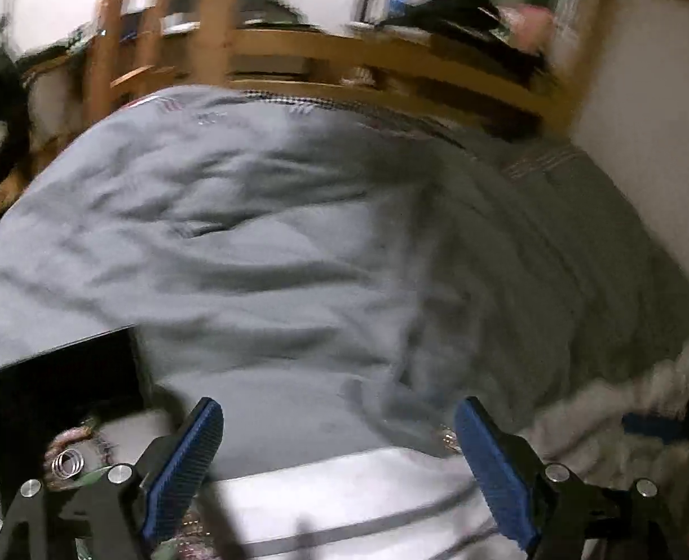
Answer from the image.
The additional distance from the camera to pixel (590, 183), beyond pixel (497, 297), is 10 inches.
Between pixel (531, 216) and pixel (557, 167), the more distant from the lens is pixel (557, 167).
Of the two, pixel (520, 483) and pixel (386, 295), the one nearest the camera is pixel (520, 483).
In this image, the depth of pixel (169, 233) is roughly 12 inches.
